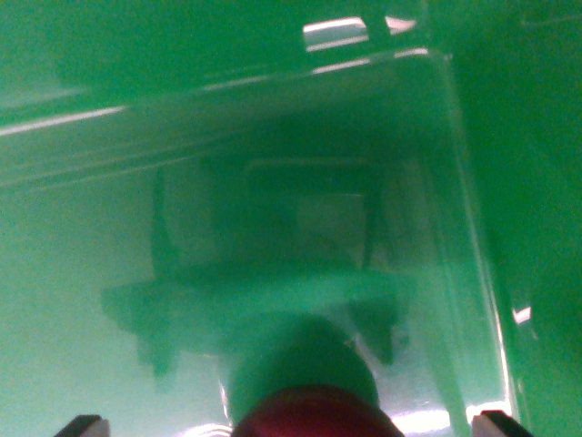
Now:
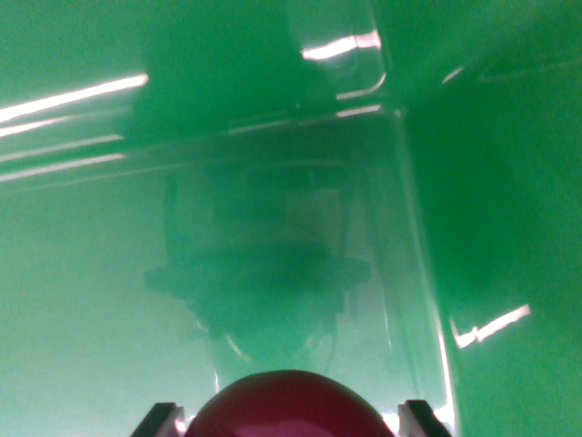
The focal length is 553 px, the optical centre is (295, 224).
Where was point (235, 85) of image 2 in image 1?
[230, 19]
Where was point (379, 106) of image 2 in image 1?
[421, 49]
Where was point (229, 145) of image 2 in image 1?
[223, 103]
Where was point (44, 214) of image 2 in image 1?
out of view
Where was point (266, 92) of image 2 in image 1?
[271, 30]
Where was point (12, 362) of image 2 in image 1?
out of view
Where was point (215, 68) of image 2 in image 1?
out of view
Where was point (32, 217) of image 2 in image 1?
out of view
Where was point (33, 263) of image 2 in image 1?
out of view
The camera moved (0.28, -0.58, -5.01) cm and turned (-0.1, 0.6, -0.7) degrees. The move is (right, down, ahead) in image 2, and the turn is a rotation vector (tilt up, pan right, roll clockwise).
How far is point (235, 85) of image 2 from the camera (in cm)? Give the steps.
Same point in image 1: (230, 19)
Lens distortion: small
Without the rotation = (230, 19) rotated by (0.1, -0.6, 0.7) degrees = (227, 17)
Shift in y = 17 - 85 = -68 px
Pixels from centre = 17 - 224 = -207 px
Depth = (focal length * move down - pixels from centre * move ahead) / shift = (553 * (-0.58) - (-207) * (-5.01)) / (-68) = (-320.74 - 1037.07) / (-68) = -1357.81 / (-68) = 20.0 cm
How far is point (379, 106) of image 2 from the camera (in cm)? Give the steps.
Same point in image 1: (421, 49)
Lens distortion: small
Without the rotation = (421, 49) rotated by (0.1, -0.6, 0.7) degrees = (417, 50)
Shift in y = 50 - 106 = -56 px
Pixels from centre = 50 - 224 = -174 px
Depth = (focal length * move down - pixels from centre * move ahead) / shift = (553 * (-0.58) - (-174) * (-5.01)) / (-56) = (-320.74 - 871.74) / (-56) = -1192.48 / (-56) = 21.3 cm
